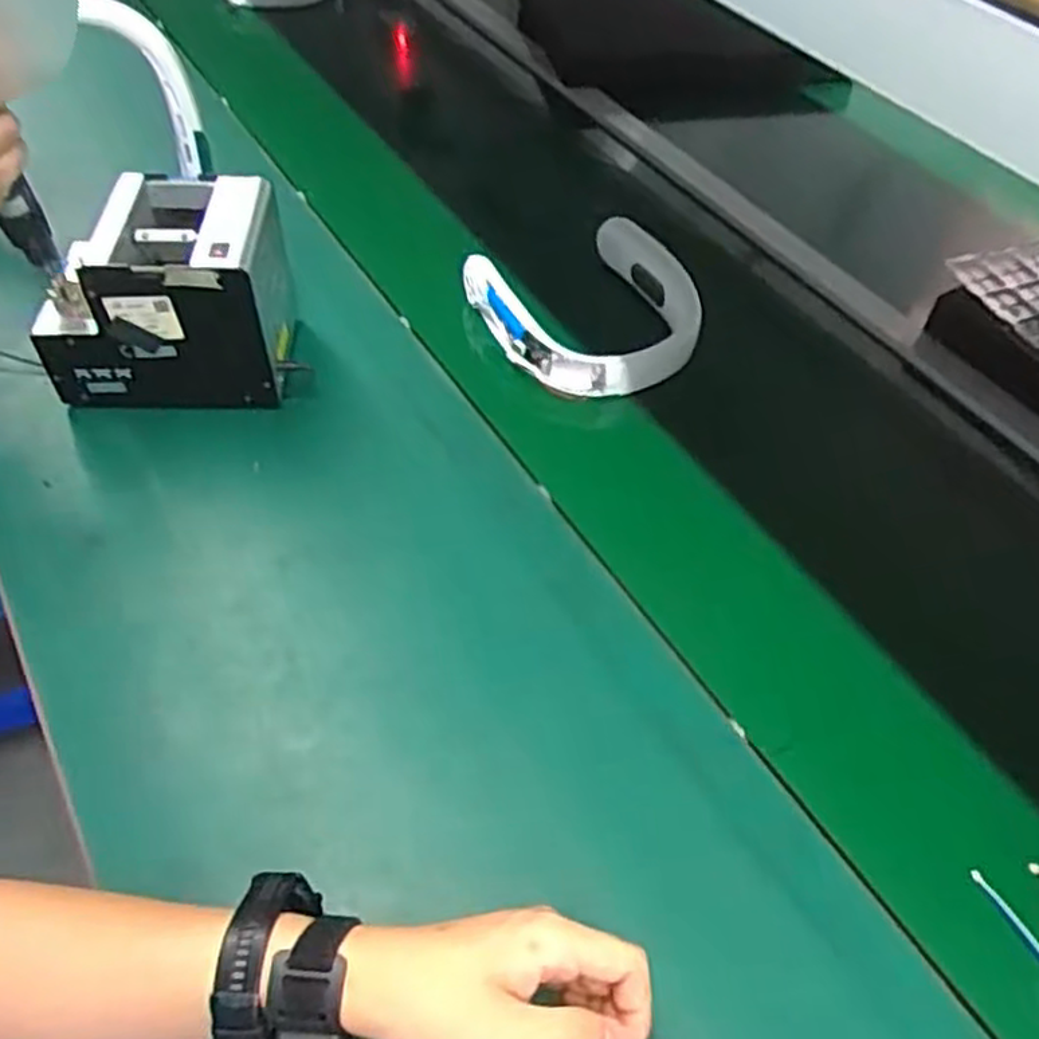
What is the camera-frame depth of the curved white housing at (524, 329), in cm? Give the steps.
Opposite edges: (466, 300), (700, 300)
Physical size parallel to the image plane: about 22.1 cm
Size in pixels = 700 - 466 = 234 px
Focal length: about 880 px
Distance = focal length * physical size / size in pixels = 880 * 22.1 / 234 = 83.1 cm
